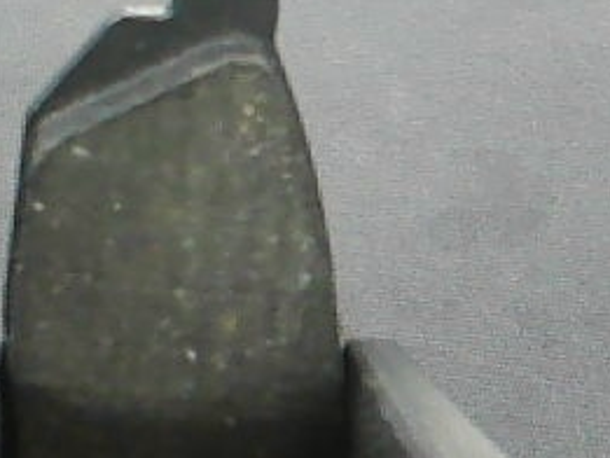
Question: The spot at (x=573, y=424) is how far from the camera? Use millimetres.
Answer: 405 mm

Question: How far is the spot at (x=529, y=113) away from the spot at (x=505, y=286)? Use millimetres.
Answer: 109 mm

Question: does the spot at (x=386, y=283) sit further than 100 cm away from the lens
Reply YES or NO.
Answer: NO

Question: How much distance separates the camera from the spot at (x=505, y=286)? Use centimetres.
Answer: 45.0 cm

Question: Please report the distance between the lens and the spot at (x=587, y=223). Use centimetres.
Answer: 47.5 cm

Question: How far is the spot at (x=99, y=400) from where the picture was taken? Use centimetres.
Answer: 11.8 cm

